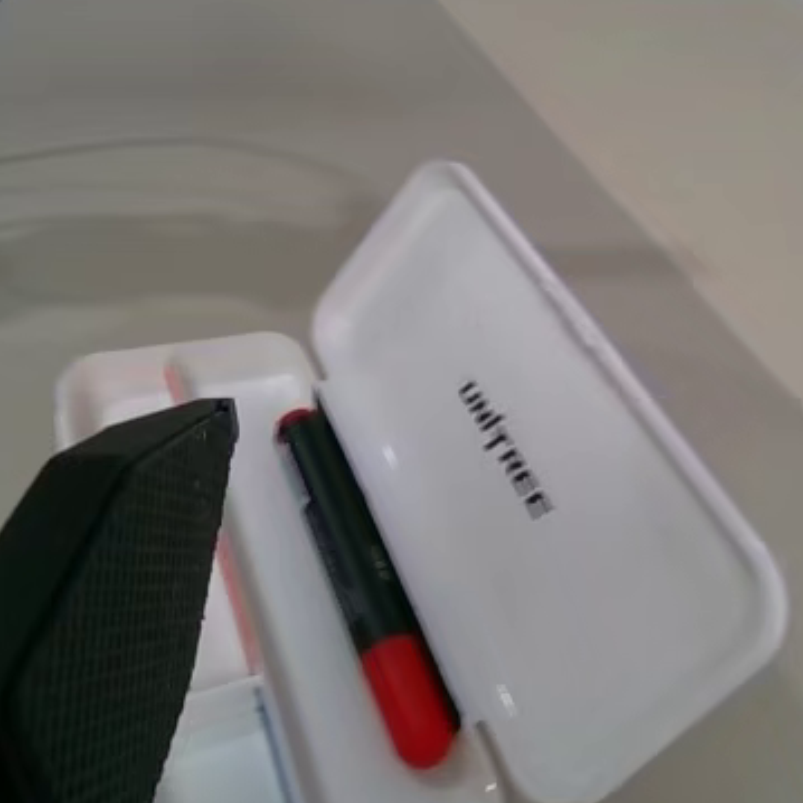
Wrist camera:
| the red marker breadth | 1.8 centimeters |
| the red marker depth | 25.5 centimeters |
